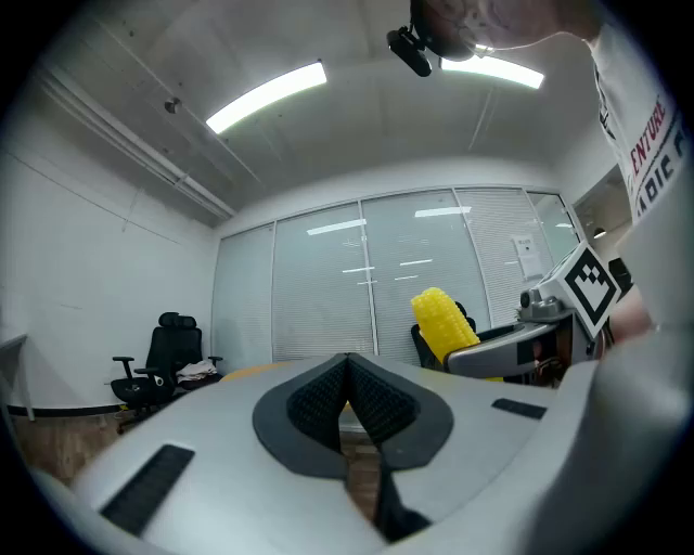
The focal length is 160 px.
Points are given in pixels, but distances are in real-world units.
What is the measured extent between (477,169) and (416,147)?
0.82 m

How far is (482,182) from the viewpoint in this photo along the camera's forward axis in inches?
56.61

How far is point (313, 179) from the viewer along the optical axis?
1.93 meters

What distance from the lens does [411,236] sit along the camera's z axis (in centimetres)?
149.2

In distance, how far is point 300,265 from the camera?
5.553 feet

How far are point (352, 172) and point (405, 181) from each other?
0.64 metres

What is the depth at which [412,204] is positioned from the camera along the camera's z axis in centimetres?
156.8

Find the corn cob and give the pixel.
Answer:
[441, 321]

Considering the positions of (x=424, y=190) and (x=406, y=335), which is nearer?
(x=406, y=335)

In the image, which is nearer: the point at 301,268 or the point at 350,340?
the point at 350,340

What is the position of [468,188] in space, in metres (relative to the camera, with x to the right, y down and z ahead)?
(1.384, -0.982, 1.460)

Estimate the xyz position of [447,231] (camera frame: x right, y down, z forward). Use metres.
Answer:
(0.987, -0.426, 1.422)

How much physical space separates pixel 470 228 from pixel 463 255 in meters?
0.32

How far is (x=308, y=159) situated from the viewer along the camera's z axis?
2.06 metres

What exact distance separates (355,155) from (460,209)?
147.5cm

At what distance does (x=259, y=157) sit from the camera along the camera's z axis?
6.792 feet

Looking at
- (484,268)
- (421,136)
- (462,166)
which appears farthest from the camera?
(421,136)

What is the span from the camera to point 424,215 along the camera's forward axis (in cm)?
151.2
